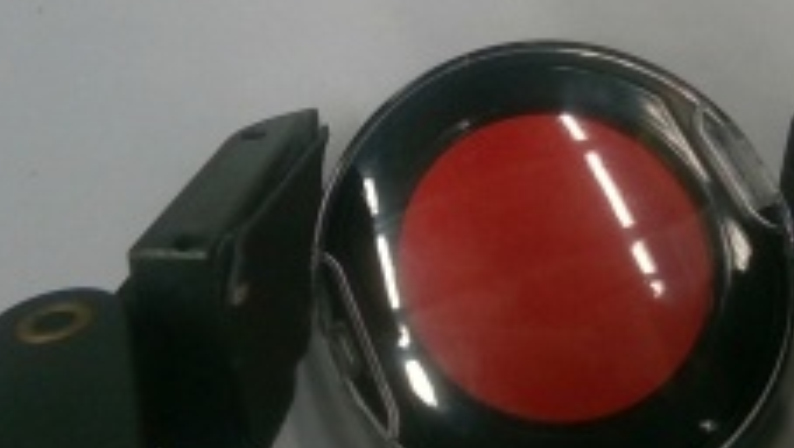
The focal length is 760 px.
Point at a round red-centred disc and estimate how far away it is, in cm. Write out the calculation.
Position in the image: (554, 257)
Edges: (556, 117), (556, 421)
Apparent size = 421 - 117 = 304 px
True size ≈ 3.6 cm
Depth = focal length × true size / apparent size = 760 × 3.6 / 304 = 9.0 cm
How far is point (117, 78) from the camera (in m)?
0.12
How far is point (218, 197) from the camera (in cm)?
7.3
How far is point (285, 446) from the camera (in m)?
0.10
